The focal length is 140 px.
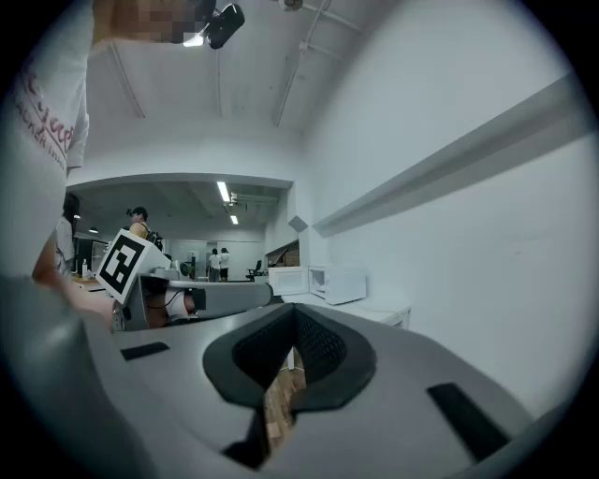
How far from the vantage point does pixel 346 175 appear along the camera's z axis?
3.517 feet

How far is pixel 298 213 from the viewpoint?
1.717 meters

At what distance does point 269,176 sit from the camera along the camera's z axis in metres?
1.788

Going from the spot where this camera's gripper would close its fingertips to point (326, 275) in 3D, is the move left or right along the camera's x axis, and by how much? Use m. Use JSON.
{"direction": "right", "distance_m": 0.200}

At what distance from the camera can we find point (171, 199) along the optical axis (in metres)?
3.816

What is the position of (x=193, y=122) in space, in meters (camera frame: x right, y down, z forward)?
(-1.638, -1.760, 1.569)

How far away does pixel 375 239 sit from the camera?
0.966m

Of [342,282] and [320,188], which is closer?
[342,282]

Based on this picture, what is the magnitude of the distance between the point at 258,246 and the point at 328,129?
476.0 centimetres

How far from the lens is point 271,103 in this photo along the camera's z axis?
174.5 cm

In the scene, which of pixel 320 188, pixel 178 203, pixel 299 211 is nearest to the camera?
pixel 320 188

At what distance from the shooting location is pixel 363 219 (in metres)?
1.101

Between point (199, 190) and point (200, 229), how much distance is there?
1805mm

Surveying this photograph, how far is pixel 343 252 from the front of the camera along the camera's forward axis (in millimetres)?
1336

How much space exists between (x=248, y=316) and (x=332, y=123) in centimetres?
174.2

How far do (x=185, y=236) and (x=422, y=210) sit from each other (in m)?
6.278

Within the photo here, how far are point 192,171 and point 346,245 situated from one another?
202.7cm

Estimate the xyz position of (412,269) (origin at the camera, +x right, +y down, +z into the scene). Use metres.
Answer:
(0.666, 0.210, 0.674)

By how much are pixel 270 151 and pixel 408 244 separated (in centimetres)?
202.0

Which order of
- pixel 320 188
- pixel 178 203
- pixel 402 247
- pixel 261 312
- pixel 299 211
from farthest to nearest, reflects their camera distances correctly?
pixel 178 203
pixel 299 211
pixel 320 188
pixel 402 247
pixel 261 312

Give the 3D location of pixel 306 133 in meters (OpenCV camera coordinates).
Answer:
(0.147, -1.606, 1.980)

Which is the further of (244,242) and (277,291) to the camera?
(244,242)

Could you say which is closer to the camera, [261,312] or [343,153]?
[261,312]

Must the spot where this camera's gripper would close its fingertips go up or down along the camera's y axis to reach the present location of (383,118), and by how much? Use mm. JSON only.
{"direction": "up", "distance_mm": 788}

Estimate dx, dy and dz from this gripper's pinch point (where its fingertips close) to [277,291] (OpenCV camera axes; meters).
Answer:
(-0.166, 0.453, 1.072)

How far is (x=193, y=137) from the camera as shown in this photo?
60.65 inches

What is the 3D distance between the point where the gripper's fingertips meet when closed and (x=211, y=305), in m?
0.076
